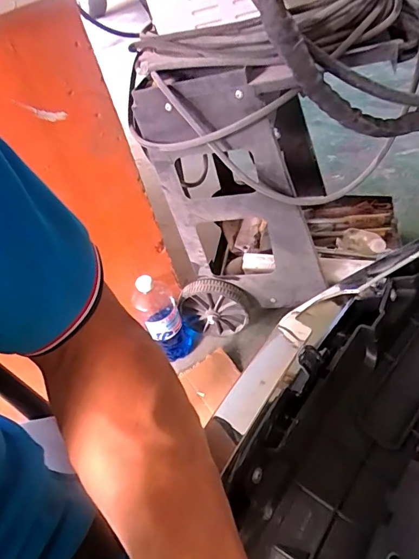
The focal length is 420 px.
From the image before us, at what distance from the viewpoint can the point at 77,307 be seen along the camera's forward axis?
269mm

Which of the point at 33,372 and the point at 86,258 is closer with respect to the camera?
the point at 86,258

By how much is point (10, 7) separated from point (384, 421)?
685 mm

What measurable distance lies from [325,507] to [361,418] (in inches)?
2.80

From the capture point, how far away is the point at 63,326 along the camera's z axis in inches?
10.36

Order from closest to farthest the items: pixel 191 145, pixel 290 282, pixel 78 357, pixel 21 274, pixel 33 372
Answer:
pixel 21 274
pixel 78 357
pixel 33 372
pixel 191 145
pixel 290 282

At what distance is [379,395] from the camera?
33.6cm

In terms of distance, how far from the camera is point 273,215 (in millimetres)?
854

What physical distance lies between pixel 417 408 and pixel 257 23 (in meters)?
0.565

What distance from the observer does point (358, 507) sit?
0.288m

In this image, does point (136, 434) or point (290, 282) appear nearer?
point (136, 434)

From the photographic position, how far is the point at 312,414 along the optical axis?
0.323 meters

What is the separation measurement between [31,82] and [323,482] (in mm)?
691

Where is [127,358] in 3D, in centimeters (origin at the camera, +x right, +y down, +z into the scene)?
(-5.3, 5.1, 26.8)

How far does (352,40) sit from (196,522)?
0.745 m

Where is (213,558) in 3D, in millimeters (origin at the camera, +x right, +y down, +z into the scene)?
(2, 137, 205)

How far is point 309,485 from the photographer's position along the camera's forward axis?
0.300 m

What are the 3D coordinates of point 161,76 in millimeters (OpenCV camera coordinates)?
(-81, -338, 696)

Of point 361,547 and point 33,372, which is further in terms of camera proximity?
point 33,372

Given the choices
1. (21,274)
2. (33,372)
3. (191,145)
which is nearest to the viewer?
(21,274)

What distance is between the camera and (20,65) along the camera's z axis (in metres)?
0.641

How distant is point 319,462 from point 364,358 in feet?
0.298

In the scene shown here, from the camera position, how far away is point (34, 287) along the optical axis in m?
0.248
